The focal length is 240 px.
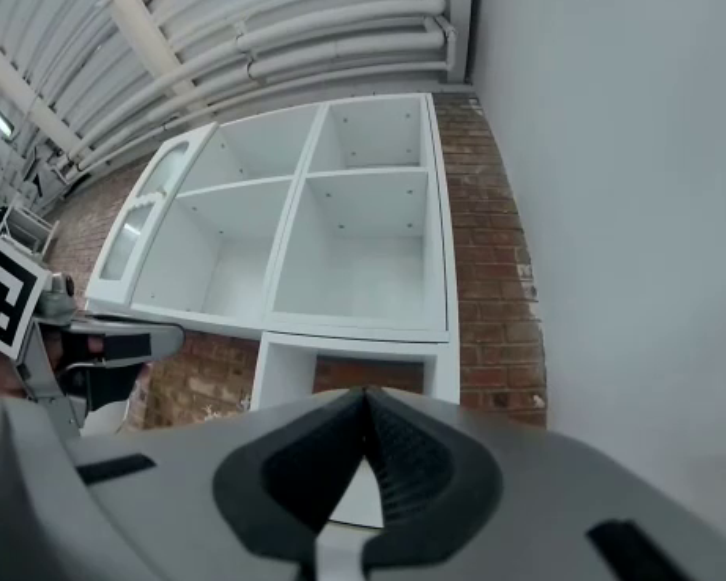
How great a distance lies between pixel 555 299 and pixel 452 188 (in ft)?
1.633

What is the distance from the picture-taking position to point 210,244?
0.698 metres

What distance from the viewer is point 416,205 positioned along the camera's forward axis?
1.713 feet

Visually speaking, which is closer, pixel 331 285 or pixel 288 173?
pixel 331 285

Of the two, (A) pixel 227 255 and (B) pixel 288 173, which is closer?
(A) pixel 227 255

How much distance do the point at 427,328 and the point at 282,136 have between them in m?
0.756

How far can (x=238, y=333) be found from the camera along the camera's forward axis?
0.471m

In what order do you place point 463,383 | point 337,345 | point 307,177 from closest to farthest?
point 337,345
point 307,177
point 463,383

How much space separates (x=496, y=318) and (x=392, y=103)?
669 millimetres

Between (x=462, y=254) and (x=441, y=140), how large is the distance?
1.792 ft

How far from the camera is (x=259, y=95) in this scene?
1.053 meters

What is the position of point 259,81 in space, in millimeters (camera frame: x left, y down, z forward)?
(601, -1177, 1001)

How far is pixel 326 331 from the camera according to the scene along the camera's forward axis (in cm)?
35.0

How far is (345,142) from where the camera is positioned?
0.689 meters

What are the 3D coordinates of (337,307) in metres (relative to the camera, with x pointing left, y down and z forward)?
(0.066, 0.046, 0.621)

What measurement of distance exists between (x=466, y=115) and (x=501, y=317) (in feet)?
3.126

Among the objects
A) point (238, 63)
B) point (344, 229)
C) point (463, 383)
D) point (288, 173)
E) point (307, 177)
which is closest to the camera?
point (307, 177)

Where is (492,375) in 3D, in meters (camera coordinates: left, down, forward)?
(-0.331, 0.224, 0.560)

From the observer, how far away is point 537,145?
52.4 centimetres

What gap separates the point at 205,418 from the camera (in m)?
0.638

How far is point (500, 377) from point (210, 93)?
192.8 cm

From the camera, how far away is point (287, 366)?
0.420 meters

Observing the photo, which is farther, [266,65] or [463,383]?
[266,65]
